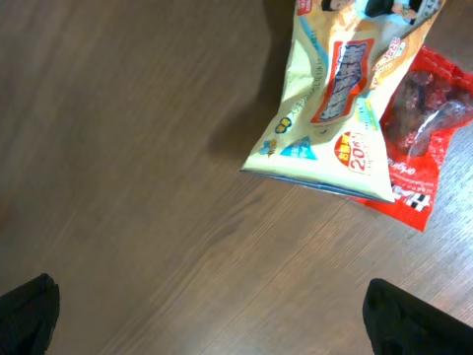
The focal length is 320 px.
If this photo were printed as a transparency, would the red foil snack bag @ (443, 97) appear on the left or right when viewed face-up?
right
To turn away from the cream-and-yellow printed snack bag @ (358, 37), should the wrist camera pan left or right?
left
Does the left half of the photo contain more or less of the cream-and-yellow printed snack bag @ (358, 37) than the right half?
less
